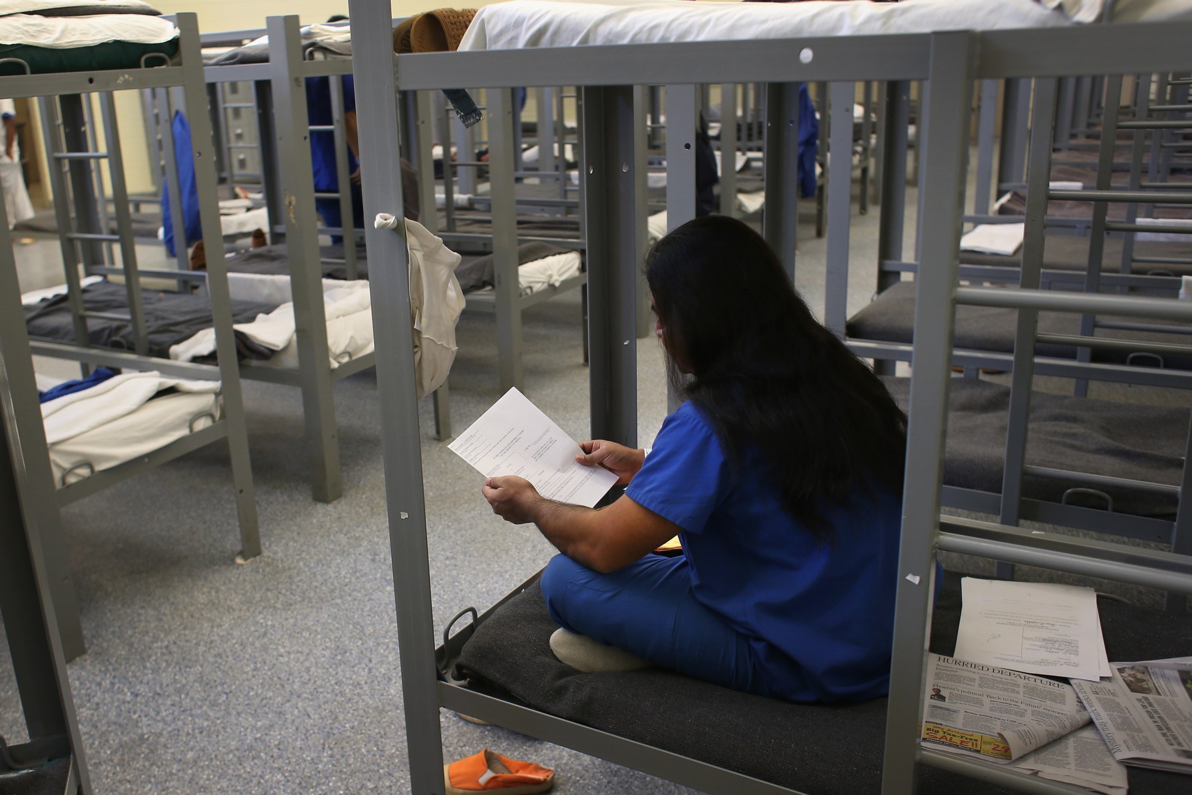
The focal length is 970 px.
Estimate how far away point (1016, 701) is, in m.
1.522
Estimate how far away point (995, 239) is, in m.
4.121
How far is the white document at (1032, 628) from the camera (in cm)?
177.1
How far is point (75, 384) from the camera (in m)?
2.916
